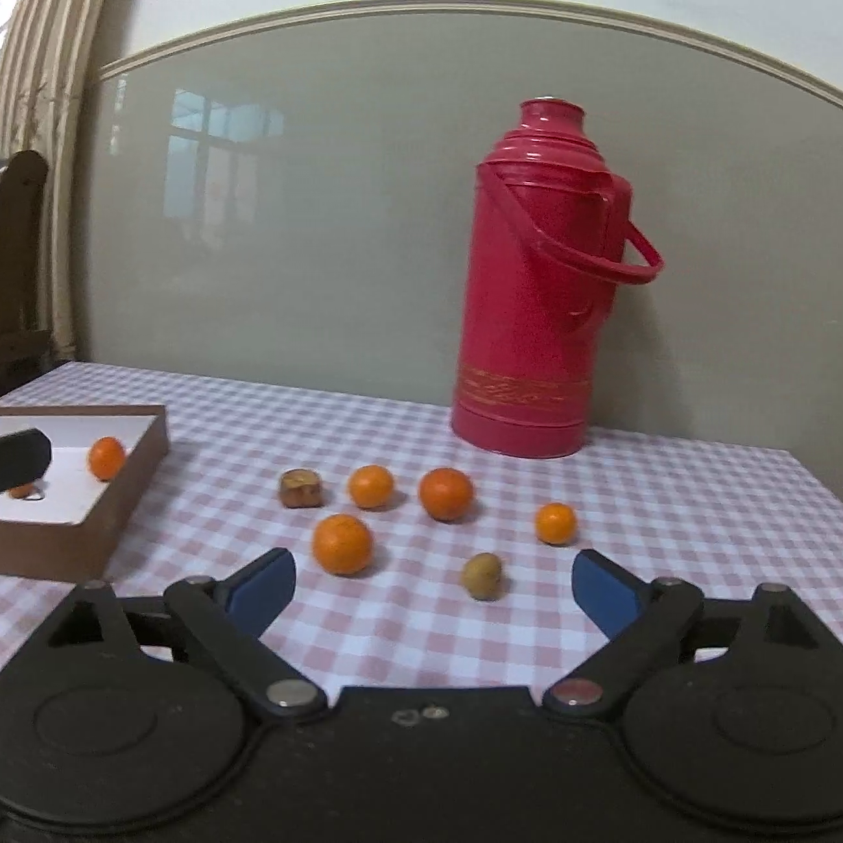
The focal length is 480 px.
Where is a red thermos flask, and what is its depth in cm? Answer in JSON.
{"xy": [518, 268], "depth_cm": 41.8}
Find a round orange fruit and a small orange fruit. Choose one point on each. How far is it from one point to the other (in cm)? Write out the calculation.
Round orange fruit: pixel (370, 487), depth ≈ 35.5 cm
Small orange fruit: pixel (342, 543), depth ≈ 27.8 cm
Gap in the image plane ≈ 2.7 cm
Depth gap = 35.5 - 27.8 = 7.7 cm
Distance = √(gap in the image plane² + depth gap²) = √(2.7² + 7.7²) = 8.2 cm
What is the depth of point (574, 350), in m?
0.446
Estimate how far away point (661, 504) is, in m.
0.403
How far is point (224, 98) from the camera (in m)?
0.522
